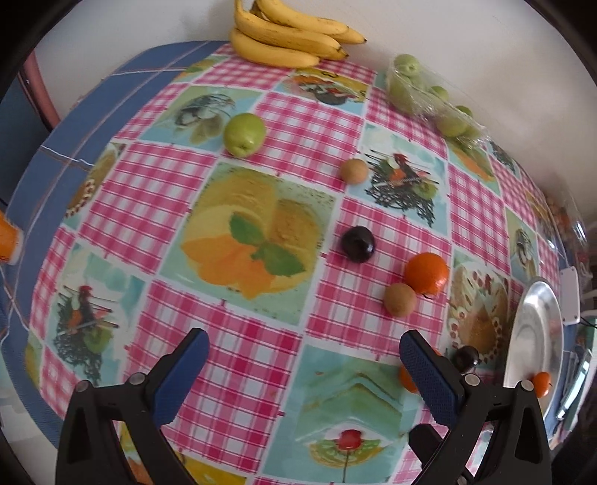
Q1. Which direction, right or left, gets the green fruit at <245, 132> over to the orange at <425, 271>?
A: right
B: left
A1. A: right

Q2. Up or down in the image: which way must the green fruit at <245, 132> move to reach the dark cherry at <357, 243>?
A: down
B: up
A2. A: down

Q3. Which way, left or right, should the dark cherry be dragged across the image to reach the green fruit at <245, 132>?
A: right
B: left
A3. B: left

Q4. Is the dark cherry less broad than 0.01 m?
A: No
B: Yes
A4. A: No

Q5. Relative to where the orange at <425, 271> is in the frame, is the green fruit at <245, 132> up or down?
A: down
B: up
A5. B: up

